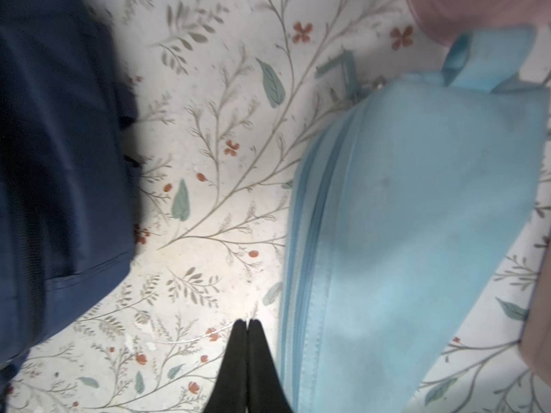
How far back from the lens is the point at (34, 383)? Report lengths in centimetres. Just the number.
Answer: 23.3
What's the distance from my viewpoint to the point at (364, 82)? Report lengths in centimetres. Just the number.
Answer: 16.0
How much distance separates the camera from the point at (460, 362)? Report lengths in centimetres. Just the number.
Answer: 18.3
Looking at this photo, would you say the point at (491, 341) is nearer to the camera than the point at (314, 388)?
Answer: No.
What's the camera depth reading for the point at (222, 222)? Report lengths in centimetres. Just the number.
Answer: 18.4
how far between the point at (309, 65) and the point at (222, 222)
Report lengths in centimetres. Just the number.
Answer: 12.5
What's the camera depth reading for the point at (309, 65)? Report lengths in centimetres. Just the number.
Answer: 16.1
